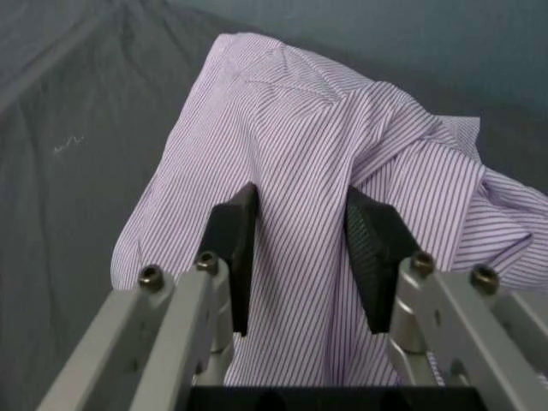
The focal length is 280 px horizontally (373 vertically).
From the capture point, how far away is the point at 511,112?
355mm

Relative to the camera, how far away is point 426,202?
0.14m

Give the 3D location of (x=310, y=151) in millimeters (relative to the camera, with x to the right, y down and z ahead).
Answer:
(20, -21, 141)

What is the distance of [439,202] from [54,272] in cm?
28.8

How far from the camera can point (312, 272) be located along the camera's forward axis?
128 mm

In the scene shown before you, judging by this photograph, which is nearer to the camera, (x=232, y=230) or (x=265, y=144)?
(x=232, y=230)

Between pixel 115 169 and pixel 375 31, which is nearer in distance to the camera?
pixel 115 169

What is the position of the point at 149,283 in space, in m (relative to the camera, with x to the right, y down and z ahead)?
(-0.036, 0.017, 0.083)

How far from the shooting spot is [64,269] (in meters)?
0.24

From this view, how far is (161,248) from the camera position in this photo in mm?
163

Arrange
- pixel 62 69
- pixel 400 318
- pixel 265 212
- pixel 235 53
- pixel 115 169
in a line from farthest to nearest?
1. pixel 62 69
2. pixel 115 169
3. pixel 235 53
4. pixel 265 212
5. pixel 400 318

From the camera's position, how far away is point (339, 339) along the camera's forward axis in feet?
0.43

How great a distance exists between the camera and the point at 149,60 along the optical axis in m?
0.40

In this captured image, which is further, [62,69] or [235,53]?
[62,69]

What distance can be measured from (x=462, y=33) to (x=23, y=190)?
51.8cm

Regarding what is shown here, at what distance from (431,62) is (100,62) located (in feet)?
1.52

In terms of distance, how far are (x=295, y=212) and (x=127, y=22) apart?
467 mm

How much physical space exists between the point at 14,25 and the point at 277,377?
560 millimetres

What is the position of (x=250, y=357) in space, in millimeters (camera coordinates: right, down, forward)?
(-10, 54, 134)

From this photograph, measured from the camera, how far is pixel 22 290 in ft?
0.74

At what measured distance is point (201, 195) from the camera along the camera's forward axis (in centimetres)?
17.1

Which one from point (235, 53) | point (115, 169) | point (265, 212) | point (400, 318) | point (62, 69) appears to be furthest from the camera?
point (62, 69)

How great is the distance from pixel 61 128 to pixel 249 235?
32.1 cm
